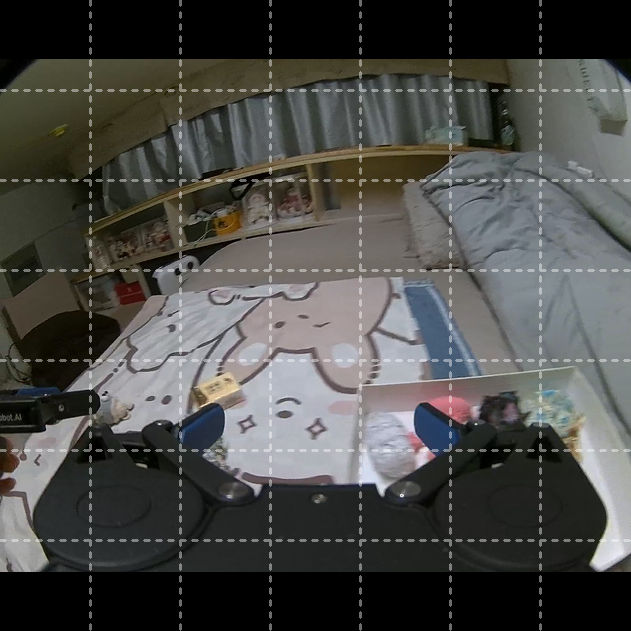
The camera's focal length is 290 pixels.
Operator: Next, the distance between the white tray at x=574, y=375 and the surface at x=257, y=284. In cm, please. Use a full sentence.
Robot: Taking depth into account, the white tray at x=574, y=375 and the surface at x=257, y=284 are 75.4 cm apart.
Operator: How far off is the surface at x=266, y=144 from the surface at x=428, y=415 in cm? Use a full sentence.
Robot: Measured point to point, the surface at x=428, y=415 and the surface at x=266, y=144 are 152.8 cm apart.
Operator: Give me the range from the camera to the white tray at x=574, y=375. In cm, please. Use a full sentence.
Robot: Seen from the camera, the white tray at x=574, y=375 lies at a depth of 29.3 cm.
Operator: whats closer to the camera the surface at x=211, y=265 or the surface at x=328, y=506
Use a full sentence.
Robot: Of the two, the surface at x=211, y=265 and the surface at x=328, y=506, the one nearest the camera is the surface at x=328, y=506.
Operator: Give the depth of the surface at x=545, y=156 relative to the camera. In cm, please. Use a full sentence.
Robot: The surface at x=545, y=156 appears at a camera distance of 59.4 cm.
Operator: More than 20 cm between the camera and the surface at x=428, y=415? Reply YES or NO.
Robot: NO
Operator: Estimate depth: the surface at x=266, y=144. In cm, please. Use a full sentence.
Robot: Along the camera's viewing axis, the surface at x=266, y=144 is 123.6 cm out.
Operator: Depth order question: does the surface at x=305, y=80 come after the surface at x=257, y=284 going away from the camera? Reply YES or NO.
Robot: YES
